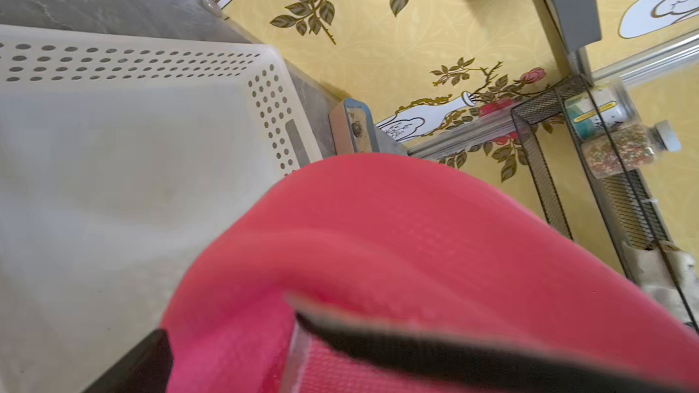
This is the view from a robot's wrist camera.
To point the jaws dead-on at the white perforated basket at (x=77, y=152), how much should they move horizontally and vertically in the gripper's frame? Left by 9.0 in and down by 1.5 in
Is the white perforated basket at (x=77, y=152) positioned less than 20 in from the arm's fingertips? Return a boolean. True
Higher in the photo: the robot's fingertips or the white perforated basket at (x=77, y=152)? The white perforated basket at (x=77, y=152)
